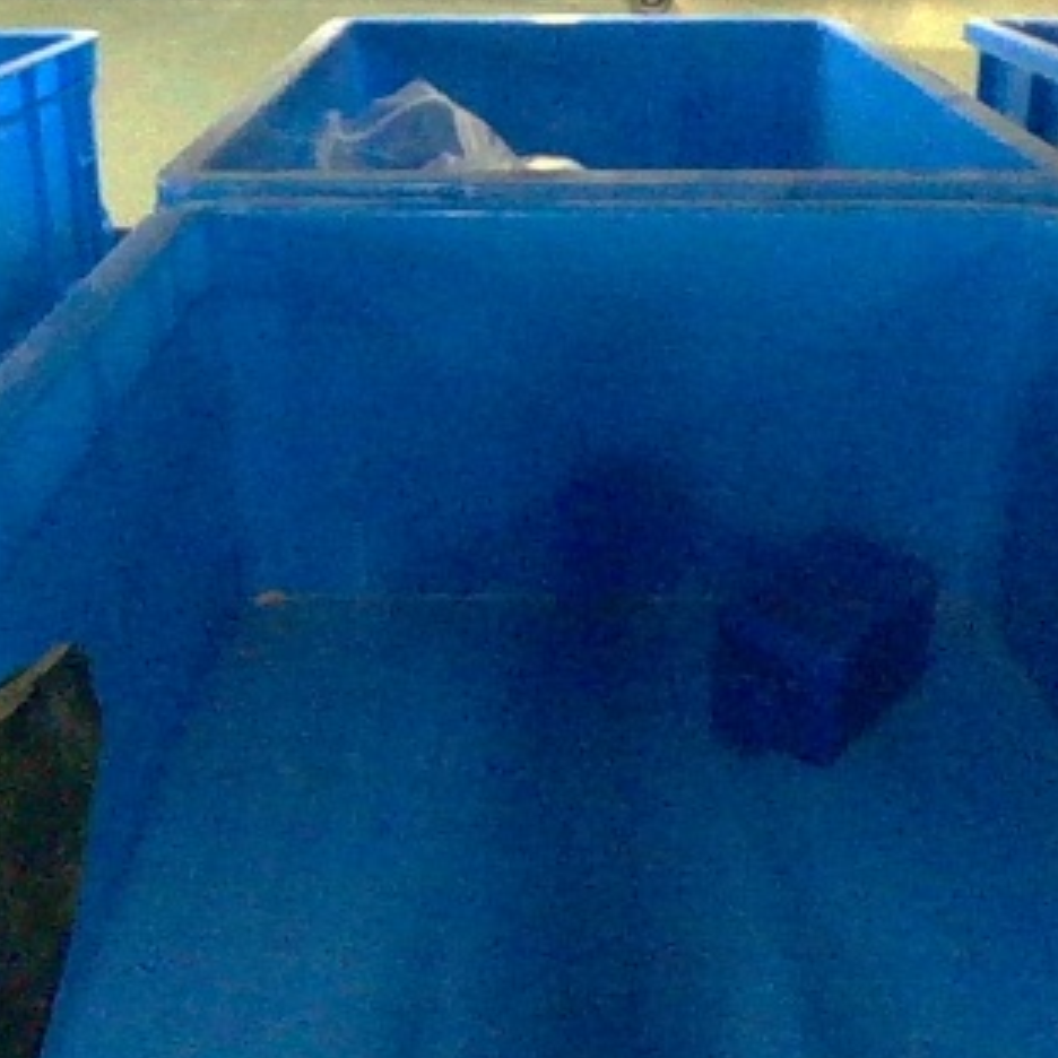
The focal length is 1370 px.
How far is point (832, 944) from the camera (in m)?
0.374
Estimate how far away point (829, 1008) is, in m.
0.357
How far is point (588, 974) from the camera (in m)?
0.369
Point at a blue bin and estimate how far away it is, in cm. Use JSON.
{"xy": [883, 144], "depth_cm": 74.9}
